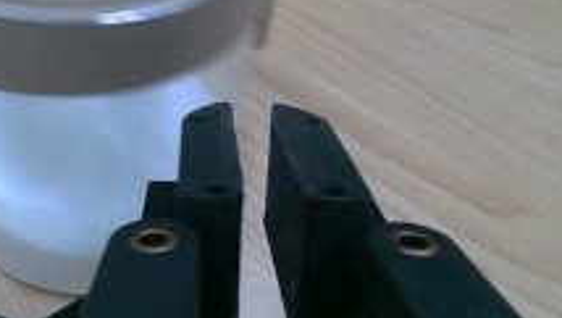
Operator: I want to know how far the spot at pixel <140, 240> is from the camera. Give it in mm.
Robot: About 71 mm
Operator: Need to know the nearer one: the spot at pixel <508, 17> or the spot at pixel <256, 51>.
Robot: The spot at pixel <256, 51>
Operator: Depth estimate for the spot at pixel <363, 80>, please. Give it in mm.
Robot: About 234 mm
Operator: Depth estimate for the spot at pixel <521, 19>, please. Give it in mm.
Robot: About 286 mm
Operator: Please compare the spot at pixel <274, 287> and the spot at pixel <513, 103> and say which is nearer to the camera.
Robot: The spot at pixel <274, 287>
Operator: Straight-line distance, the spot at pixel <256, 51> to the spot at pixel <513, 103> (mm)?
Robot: About 105 mm
